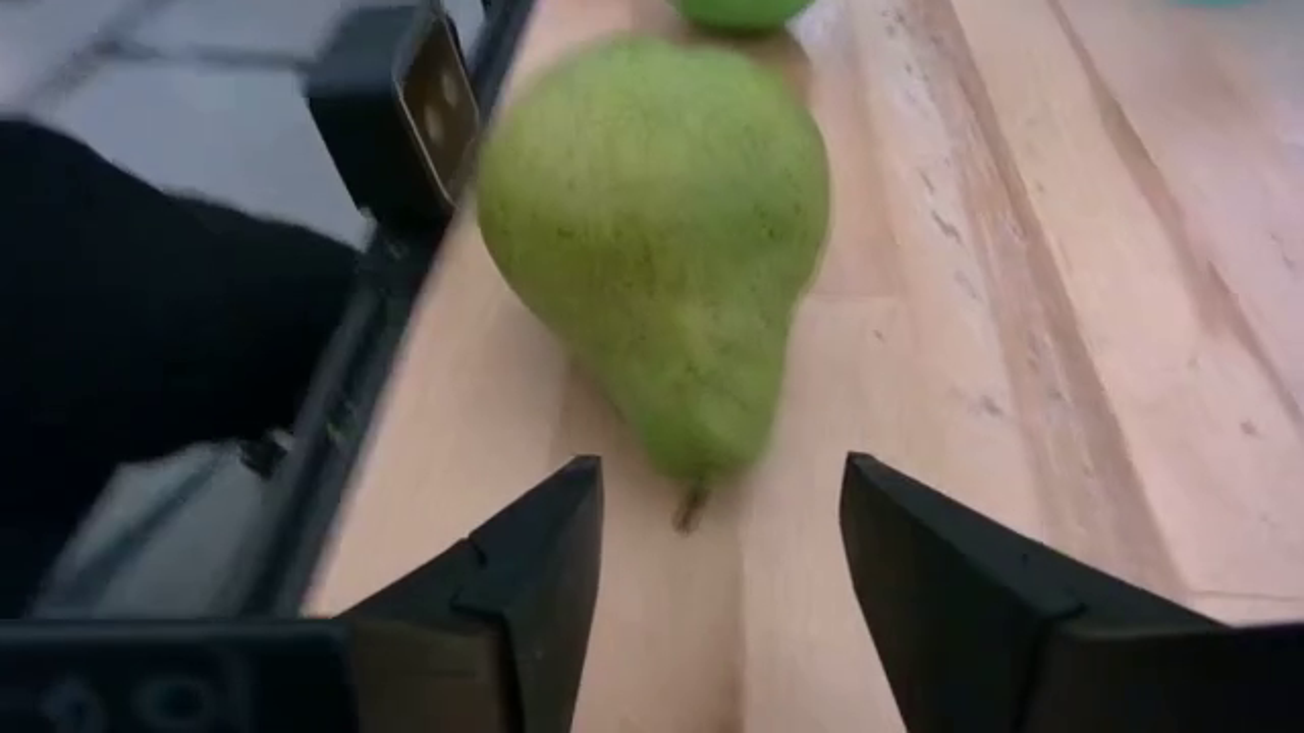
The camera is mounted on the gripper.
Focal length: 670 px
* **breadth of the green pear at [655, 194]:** 7 cm
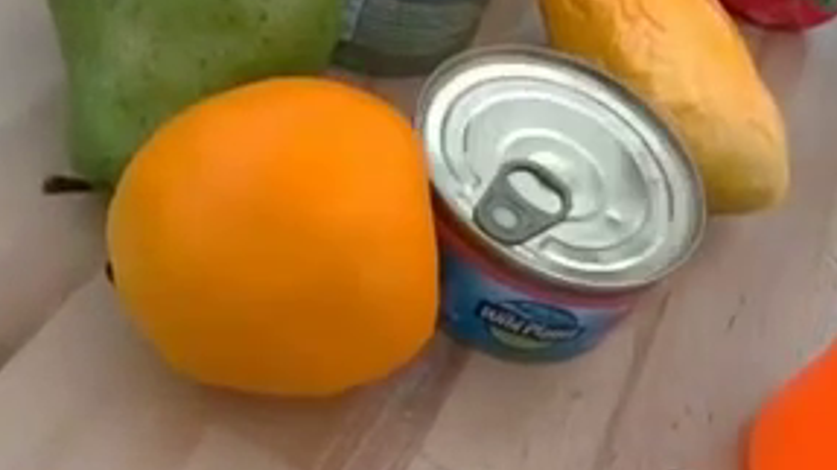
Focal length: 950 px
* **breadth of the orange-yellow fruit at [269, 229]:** 7 cm
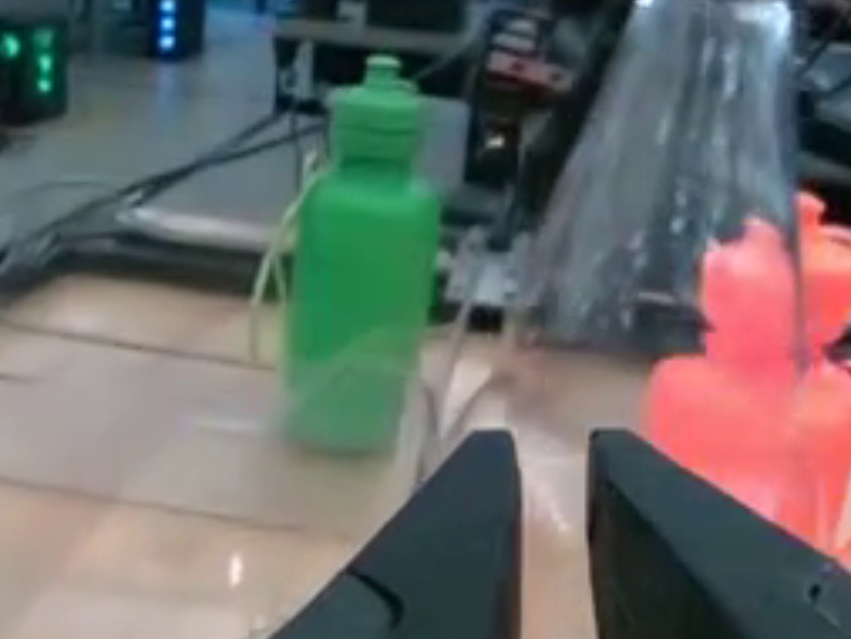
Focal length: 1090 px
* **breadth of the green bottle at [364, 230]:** 7 cm
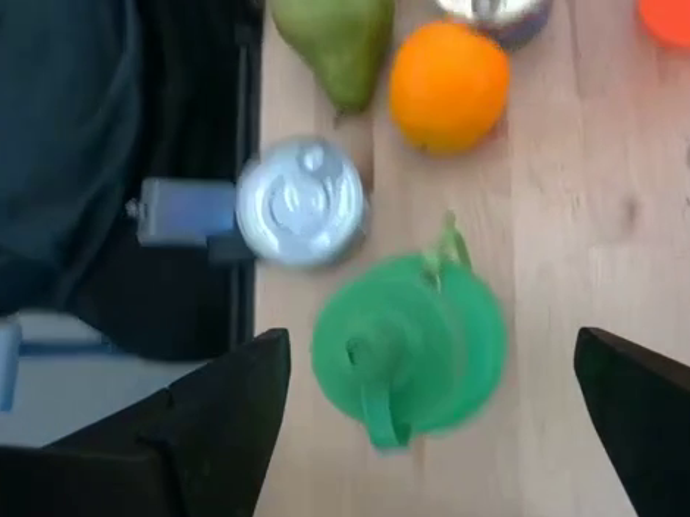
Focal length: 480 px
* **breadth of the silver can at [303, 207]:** 9 cm
